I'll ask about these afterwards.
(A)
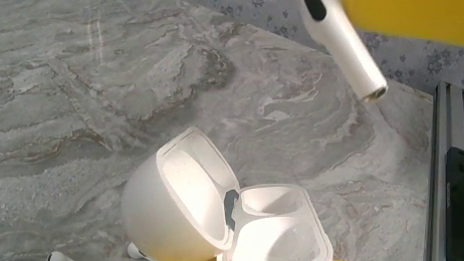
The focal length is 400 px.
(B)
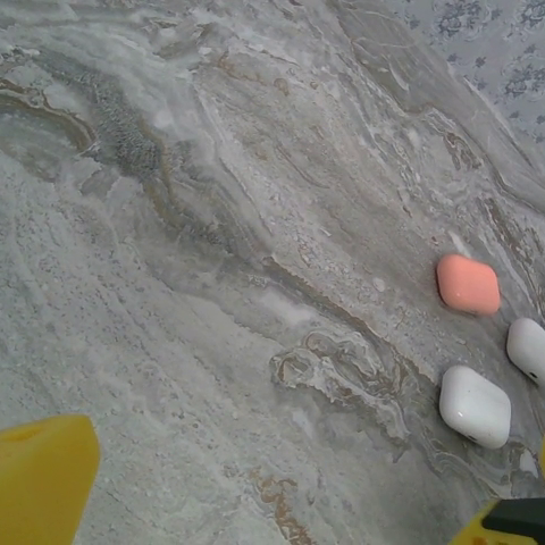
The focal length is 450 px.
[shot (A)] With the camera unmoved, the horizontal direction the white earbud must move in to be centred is left.
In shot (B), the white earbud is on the right.
